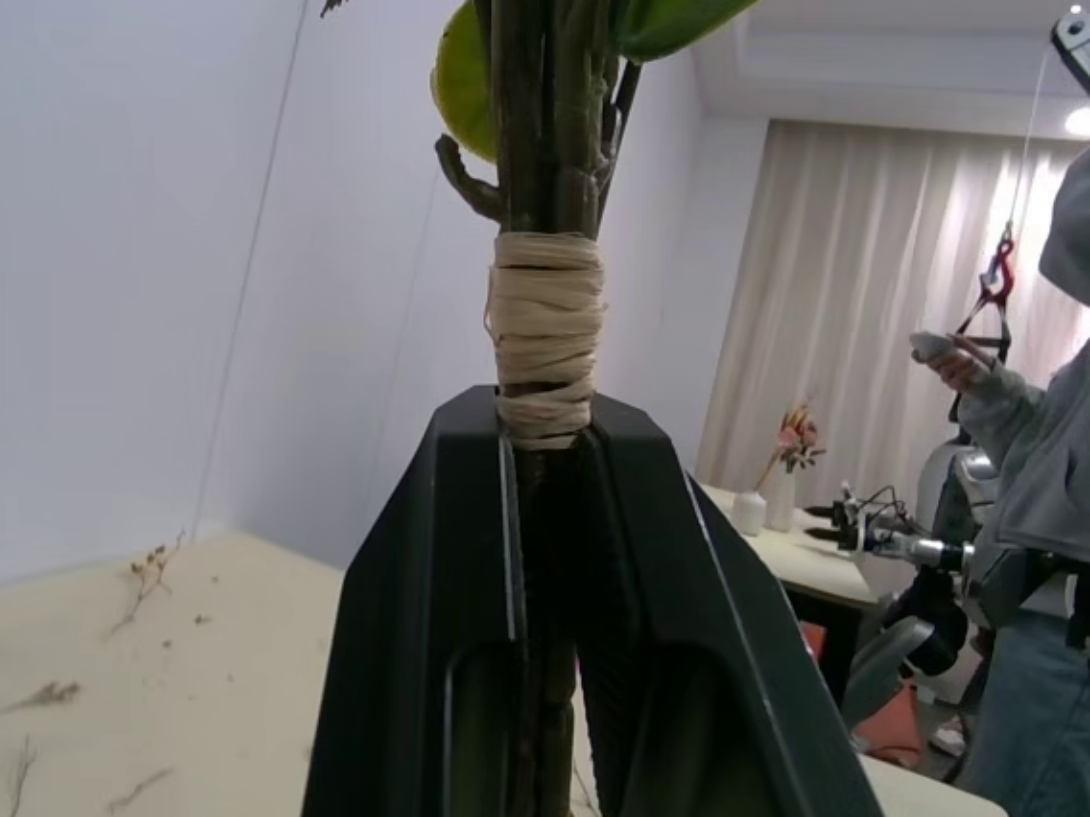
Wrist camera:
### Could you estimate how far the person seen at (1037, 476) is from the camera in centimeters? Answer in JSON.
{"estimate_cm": 102.7}

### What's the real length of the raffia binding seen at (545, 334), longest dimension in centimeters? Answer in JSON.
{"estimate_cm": 2.3}

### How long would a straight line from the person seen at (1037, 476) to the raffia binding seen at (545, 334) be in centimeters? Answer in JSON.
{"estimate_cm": 122.5}

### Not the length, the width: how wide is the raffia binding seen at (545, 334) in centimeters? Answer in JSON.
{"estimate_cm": 1.1}

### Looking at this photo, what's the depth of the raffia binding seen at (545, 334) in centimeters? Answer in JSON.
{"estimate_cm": 7.8}

